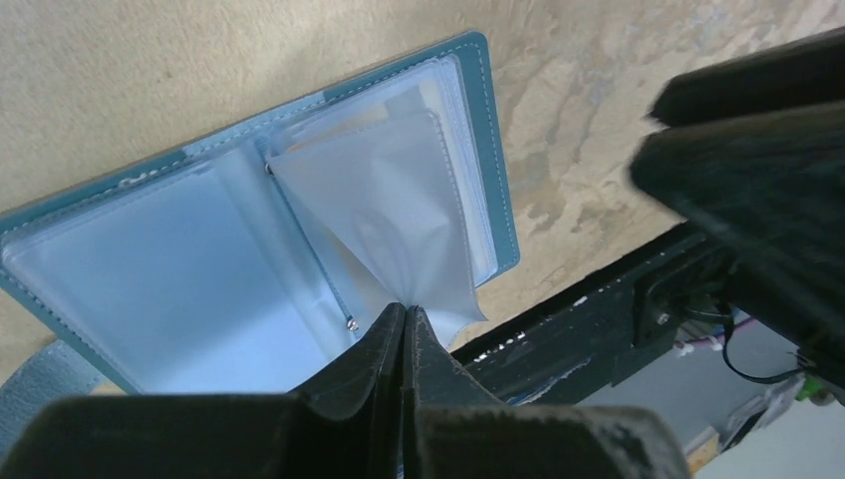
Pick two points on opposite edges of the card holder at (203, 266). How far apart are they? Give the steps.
True size ≈ 16.2 cm
Edges: (68, 342), (504, 169)
Apparent size = √((504 - 68)² + (342 - 169)²) = 469 px
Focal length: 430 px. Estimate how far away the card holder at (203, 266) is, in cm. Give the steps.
Distance from the camera = focal length · true size / apparent size = 430 · 16.2 / 469 = 14.9 cm
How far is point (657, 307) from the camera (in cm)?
29.1
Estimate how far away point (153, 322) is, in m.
0.139
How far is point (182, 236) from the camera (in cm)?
13.0
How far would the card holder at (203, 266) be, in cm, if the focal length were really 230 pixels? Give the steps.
Distance from the camera = focal length · true size / apparent size = 230 · 16.2 / 469 = 7.9 cm
